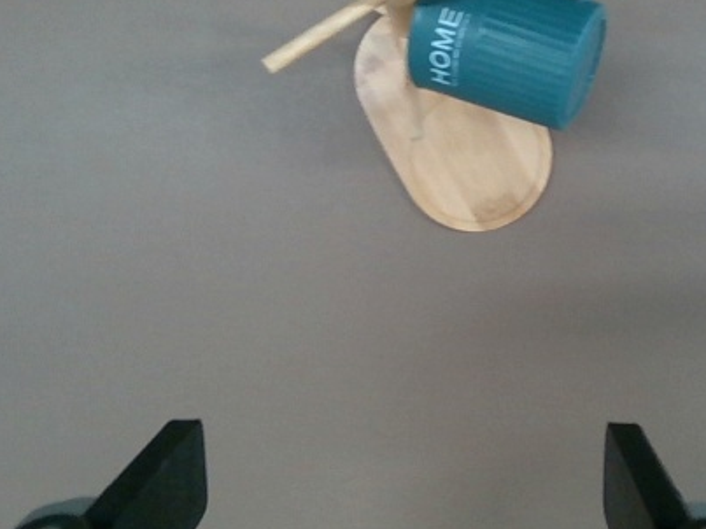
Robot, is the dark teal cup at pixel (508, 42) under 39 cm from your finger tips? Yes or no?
yes
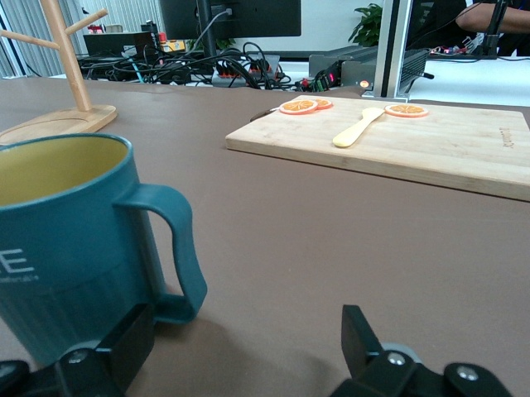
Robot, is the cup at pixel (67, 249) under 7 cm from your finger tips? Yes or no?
no
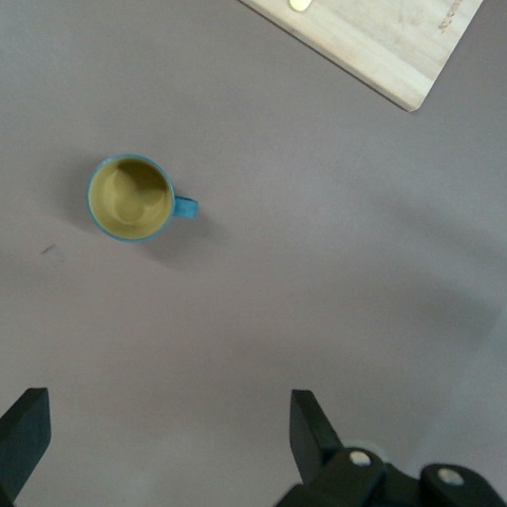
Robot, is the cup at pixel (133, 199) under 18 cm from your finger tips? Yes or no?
no
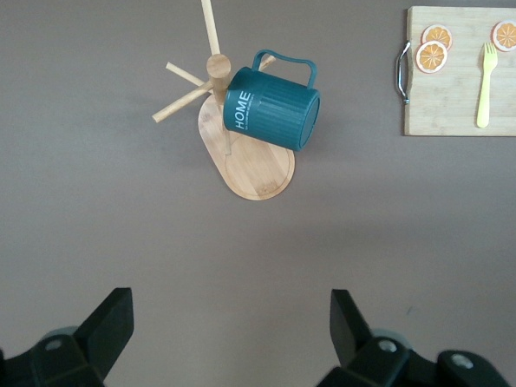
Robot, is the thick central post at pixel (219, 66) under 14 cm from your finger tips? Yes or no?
no
